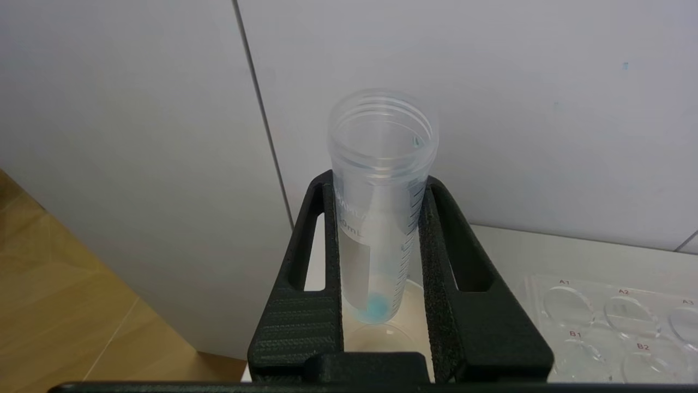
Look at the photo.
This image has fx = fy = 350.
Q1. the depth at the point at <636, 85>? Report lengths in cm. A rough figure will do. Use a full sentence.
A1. From the lens, the point at <636, 85> is about 24 cm away.

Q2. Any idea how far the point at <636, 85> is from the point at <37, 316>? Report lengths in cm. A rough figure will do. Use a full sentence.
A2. A straight line from the point at <636, 85> to the point at <37, 316> would be 168 cm long.

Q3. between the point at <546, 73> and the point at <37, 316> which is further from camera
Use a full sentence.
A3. From the camera's viewpoint, the farther of the point at <546, 73> and the point at <37, 316> is the point at <37, 316>.

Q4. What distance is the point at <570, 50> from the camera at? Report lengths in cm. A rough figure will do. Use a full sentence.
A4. Judging by eye, the point at <570, 50> is 23 cm from the camera.

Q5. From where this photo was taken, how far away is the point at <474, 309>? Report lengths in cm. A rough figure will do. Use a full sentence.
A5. Relative to the camera, the point at <474, 309> sits at a depth of 7 cm.

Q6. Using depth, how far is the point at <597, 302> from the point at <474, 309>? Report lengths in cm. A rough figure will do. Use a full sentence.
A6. Measured in 3D, the distance from the point at <597, 302> to the point at <474, 309> is 21 cm.

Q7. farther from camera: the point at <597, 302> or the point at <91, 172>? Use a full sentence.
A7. Of the pair the point at <597, 302> and the point at <91, 172>, the one farther out is the point at <91, 172>.

